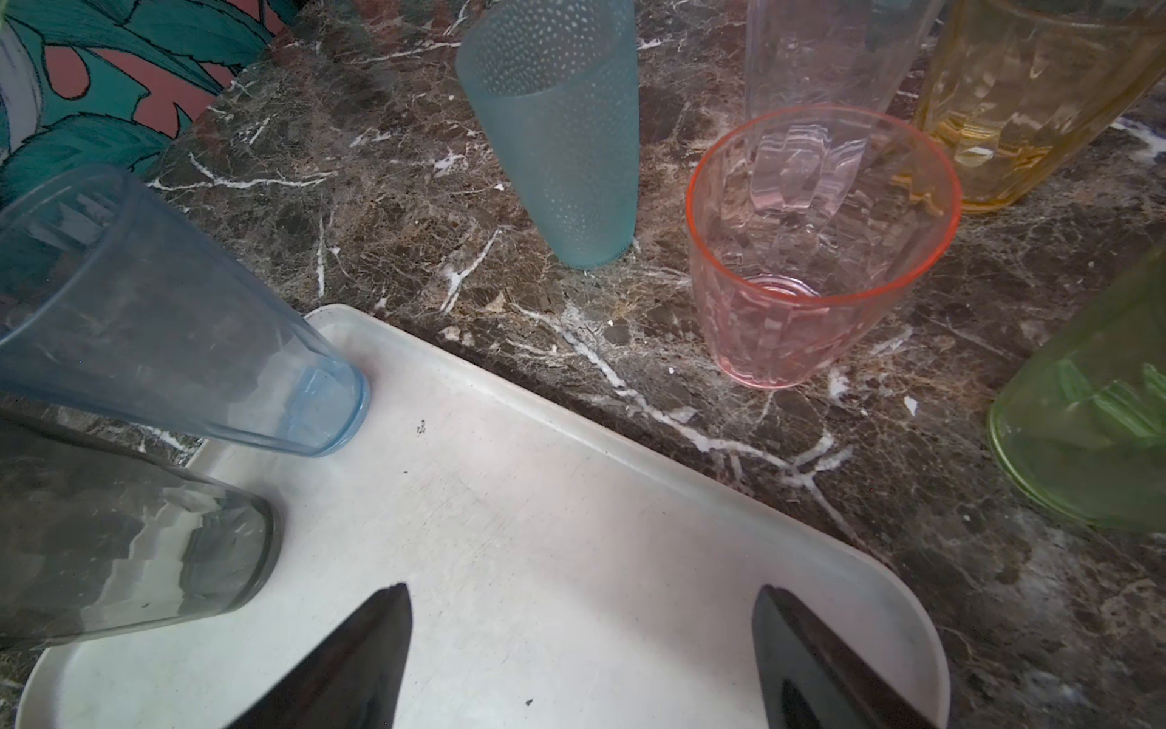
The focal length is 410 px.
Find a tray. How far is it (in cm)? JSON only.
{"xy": [585, 565], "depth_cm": 19.2}
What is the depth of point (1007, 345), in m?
0.191
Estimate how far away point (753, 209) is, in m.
0.186
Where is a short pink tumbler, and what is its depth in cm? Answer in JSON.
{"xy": [823, 195], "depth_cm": 17.4}
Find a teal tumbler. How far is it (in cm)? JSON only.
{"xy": [544, 56], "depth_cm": 20.1}
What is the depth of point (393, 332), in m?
0.265
